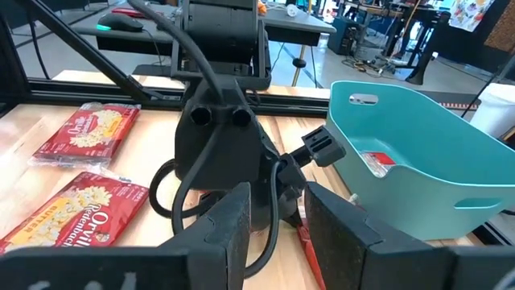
Query: I'm aiming for the teal tub seen at x=444, y=188: left or right from here?
Result: right
Query: How deep is the red popcorn bag seen at x=83, y=145 relative to the fingertips, in the gripper's pointing direction (metres)?
Result: 0.266
Query: Could you work out how far sideways the hand must move to line up with the red popcorn bag seen at x=83, y=145 (metres)?
Result: left: 0.268
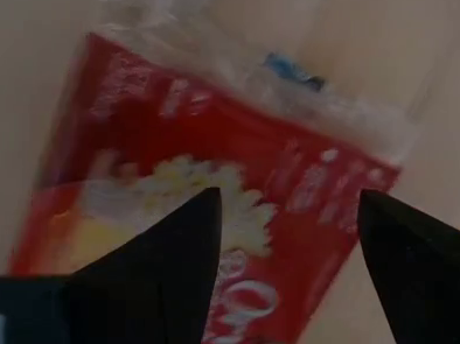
Query: I'm aiming for the red bag seen at x=159, y=138: left or right from here?
Result: left
Query: How deep is the red bag seen at x=159, y=138 relative to the fingertips, in the gripper's pointing direction (metres)?
Result: 0.007
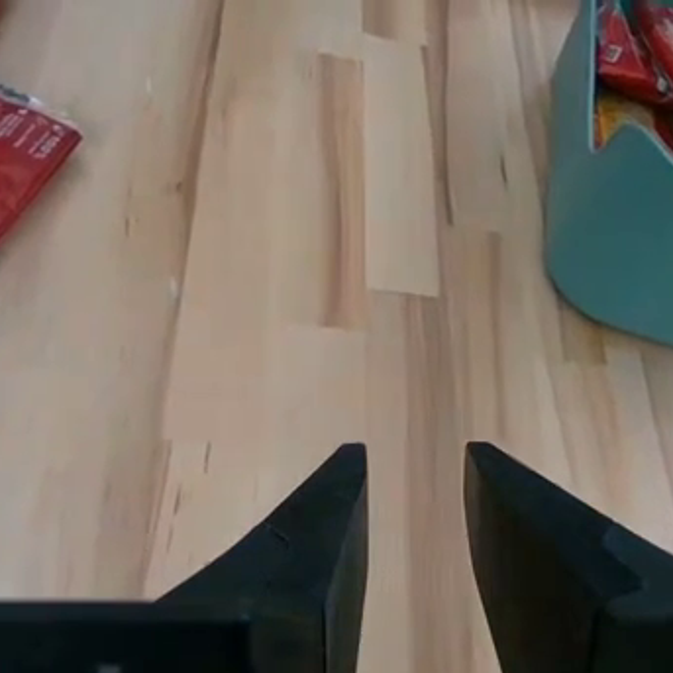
Query: I'm aiming for the teal tub seen at x=644, y=234: left or right from here?
Result: right
Query: How deep is the teal tub seen at x=644, y=234 relative to the fingertips, in the gripper's pointing direction (metres)?
Result: 0.198
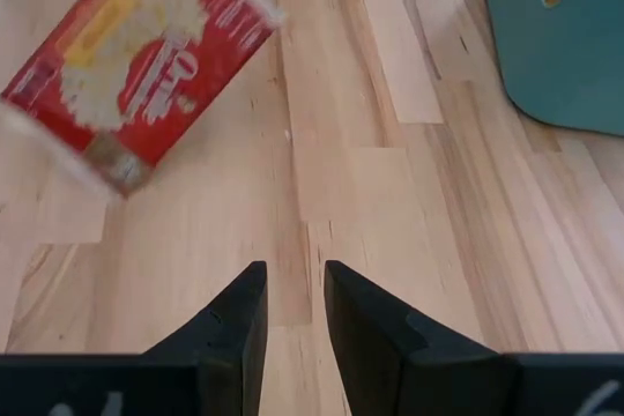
Query: I'm aiming for the red popcorn bag seen at x=136, y=59: left or right from here?
Result: left
Query: How deep is the red popcorn bag seen at x=136, y=59 relative to the fingertips, in the gripper's pointing direction (metres)?
Result: 0.143
